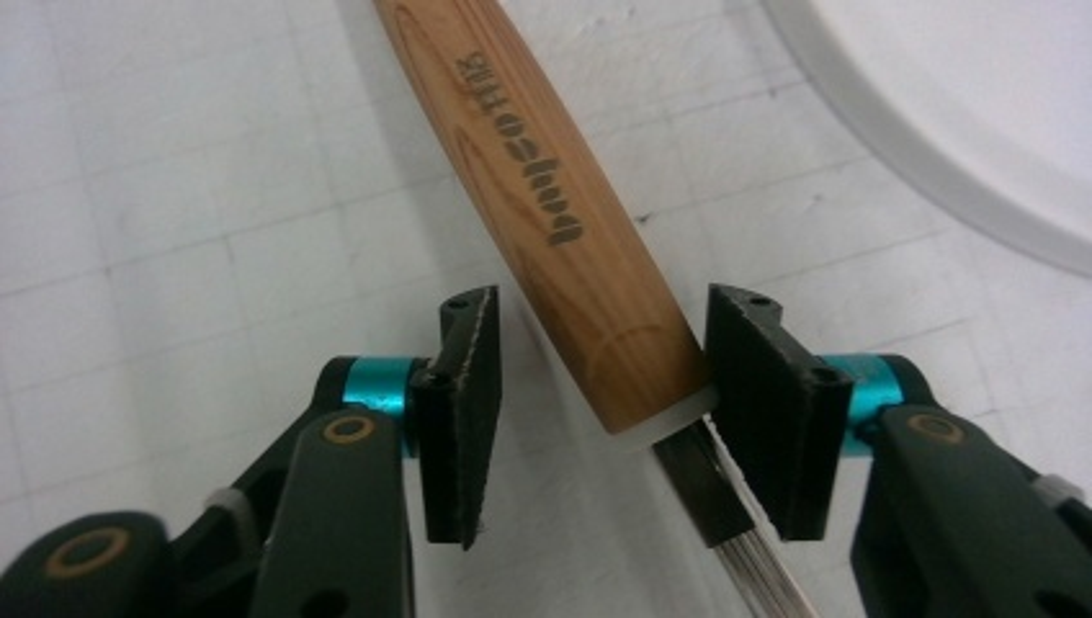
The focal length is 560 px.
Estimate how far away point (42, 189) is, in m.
0.112
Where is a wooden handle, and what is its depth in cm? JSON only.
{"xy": [588, 276], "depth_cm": 8.8}
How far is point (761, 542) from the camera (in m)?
0.089
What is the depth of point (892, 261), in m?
0.117
